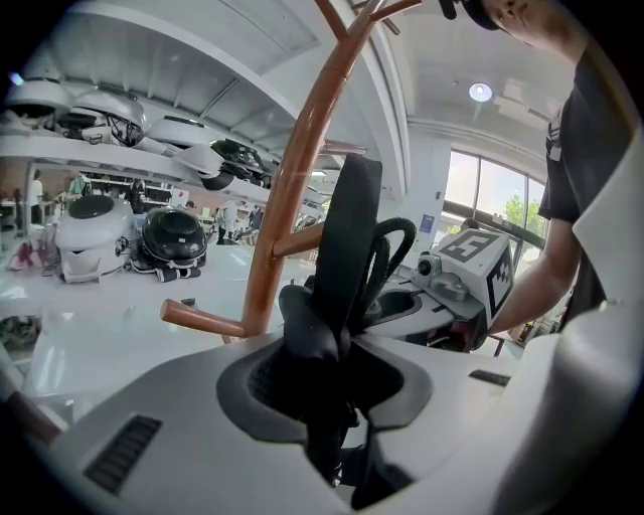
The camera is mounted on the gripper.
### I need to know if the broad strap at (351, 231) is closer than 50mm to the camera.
no

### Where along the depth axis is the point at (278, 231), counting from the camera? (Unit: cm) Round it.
14cm

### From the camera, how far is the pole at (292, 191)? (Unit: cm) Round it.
14cm

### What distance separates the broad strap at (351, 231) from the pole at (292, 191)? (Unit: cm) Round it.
9cm

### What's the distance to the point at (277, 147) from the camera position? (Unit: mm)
1102mm

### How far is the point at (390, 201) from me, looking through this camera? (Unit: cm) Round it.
453cm

